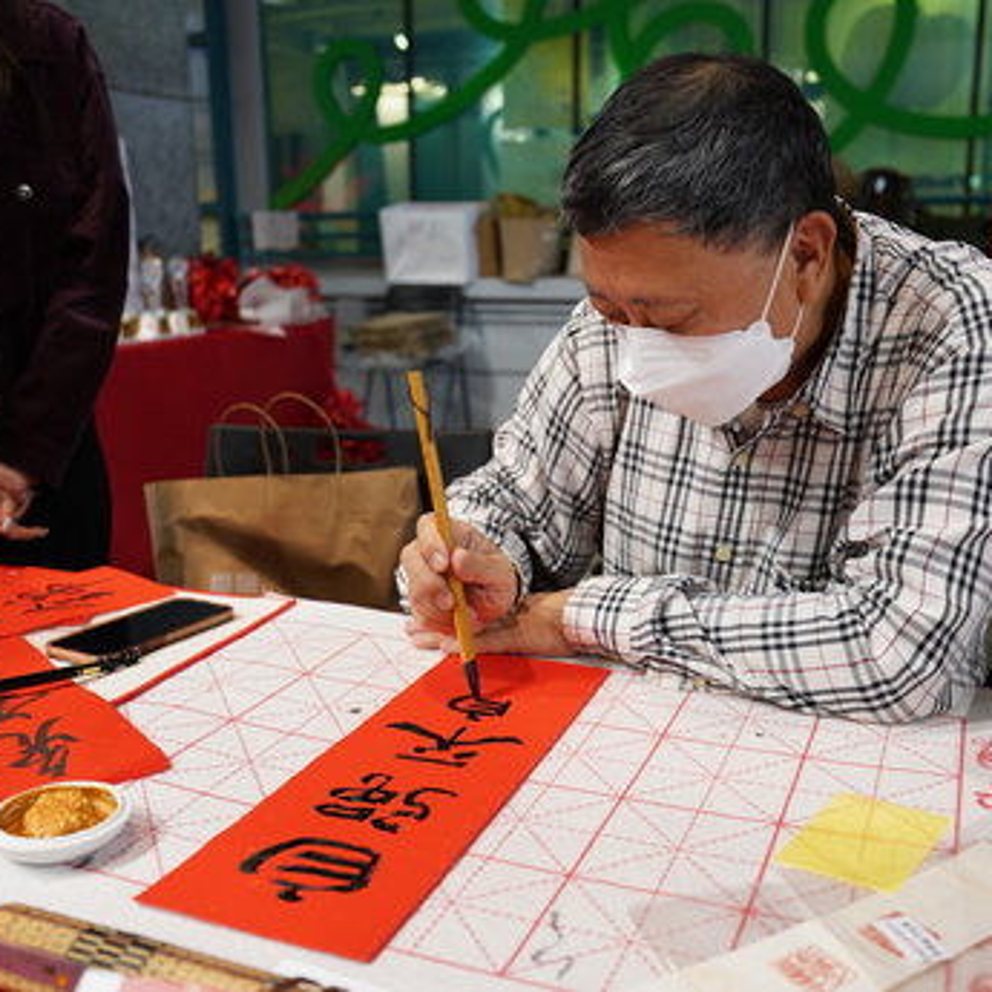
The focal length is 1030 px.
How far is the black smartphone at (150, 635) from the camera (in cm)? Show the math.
Opposite edges: (60, 659), (224, 604)
Real size across the view: about 20.0 cm
Size in pixels = sqrt((224 - 60)^2 + (659 - 604)^2) = 173 px
Depth = focal length * real size / size in pixels = 1030 * 20.0 / 173 = 119.1 cm
